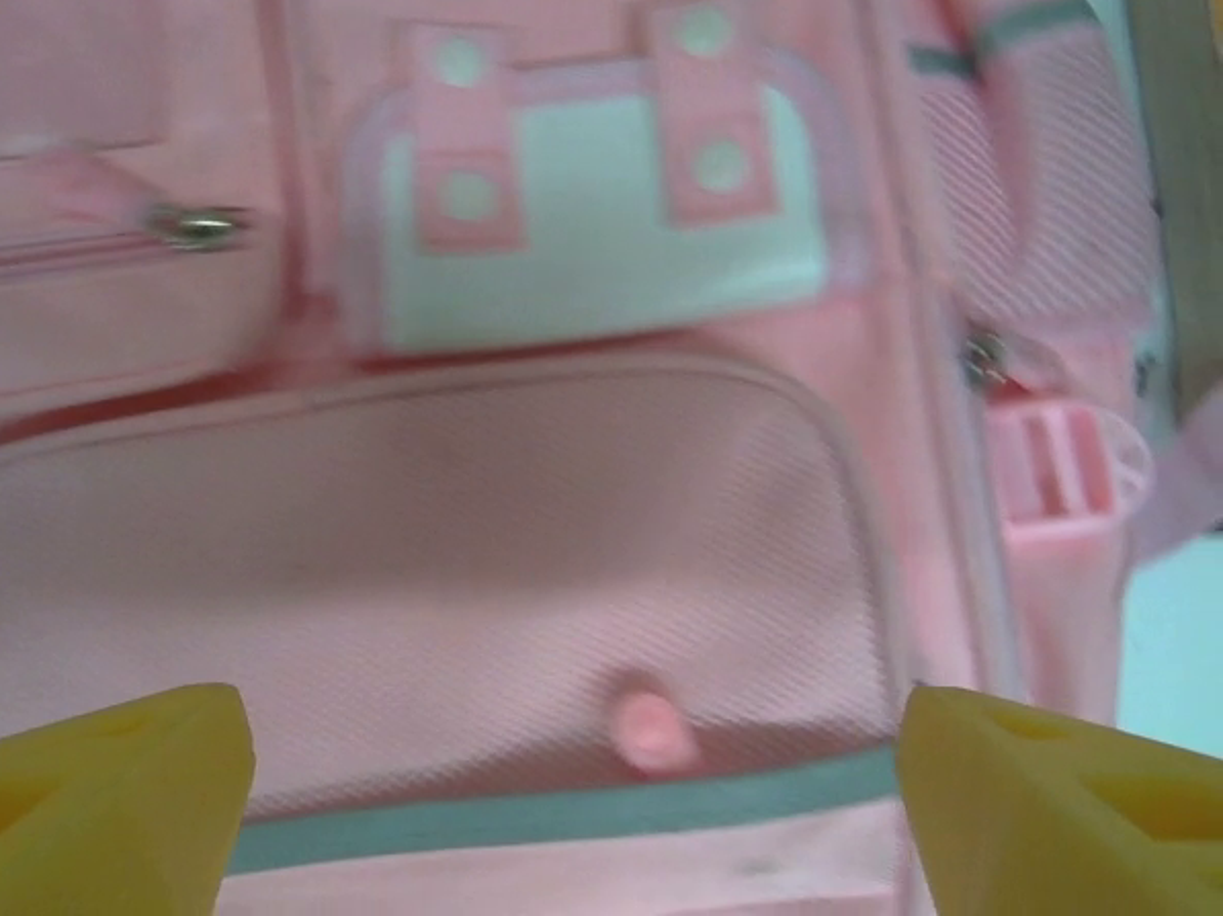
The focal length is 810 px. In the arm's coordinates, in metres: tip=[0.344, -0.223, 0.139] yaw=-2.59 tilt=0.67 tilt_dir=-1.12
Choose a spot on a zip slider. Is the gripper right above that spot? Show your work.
Zip slider: at (87, 187)
Where the gripper would land: (544, 671)
Offset right in the picture ≈ -0.103 m
Offset up in the picture ≈ 0.103 m
Picture right, in the arm's axes = (cos(yaw), sin(yaw)) = (cos(-2.59), sin(-2.59)) = (-0.852, -0.524)
Picture up, in the arm's axes = (-sin(yaw), cos(yaw)) = (0.524, -0.852)
Move = offset right · picture right + offset up · picture up = -0.103 · (-0.852, -0.524) + 0.103 · (0.524, -0.852) = (0.142, -0.034) m
Target = tip + move = (0.344, -0.223) + (0.142, -0.034) = (0.486, -0.257) m
Distance to move = √(0.142² + (-0.034)²) = 0.146 m
Lined up (within 0.02 m)? 0.146 ≥ 0.02, so no
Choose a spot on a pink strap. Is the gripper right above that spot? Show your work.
Pink strap: at (1185, 507)
Where the gripper would land: (544, 671)
Offset right in the picture ≈ 0.179 m
Offset up in the picture ≈ 0.039 m
Picture right, in the arm's axes = (cos(yaw), sin(yaw)) = (cos(-2.59), sin(-2.59)) = (-0.852, -0.524)
Picture up, in the arm's axes = (-sin(yaw), cos(yaw)) = (0.524, -0.852)
Move = offset right · picture right + offset up · picture up = 0.179 · (-0.852, -0.524) + 0.039 · (0.524, -0.852) = (-0.132, -0.127) m
Target = tip + move = (0.344, -0.223) + (-0.132, -0.127) = (0.212, -0.350) m
Distance to move = √((-0.132)² + (-0.127)²) = 0.183 m
Lined up (within 0.02 m)? 0.183 ≥ 0.02, so no
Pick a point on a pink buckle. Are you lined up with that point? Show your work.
Pink buckle: at (711, 101)
Where the gripper would land: (544, 671)
Offset right in the picture ≈ 0.038 m
Offset up in the picture ≈ 0.126 m
Picture right, in the arm's axes = (cos(yaw), sin(yaw)) = (cos(-2.59), sin(-2.59)) = (-0.852, -0.524)
Picture up, in the arm's axes = (-sin(yaw), cos(yaw)) = (0.524, -0.852)
Move = offset right · picture right + offset up · picture up = 0.038 · (-0.852, -0.524) + 0.126 · (0.524, -0.852) = (0.034, -0.127) m
Target = tip + move = (0.344, -0.223) + (0.034, -0.127) = (0.378, -0.350) m
Distance to move = √(0.034² + (-0.127)²) = 0.131 m
Lined up (within 0.02 m)? 0.131 ≥ 0.02, so no
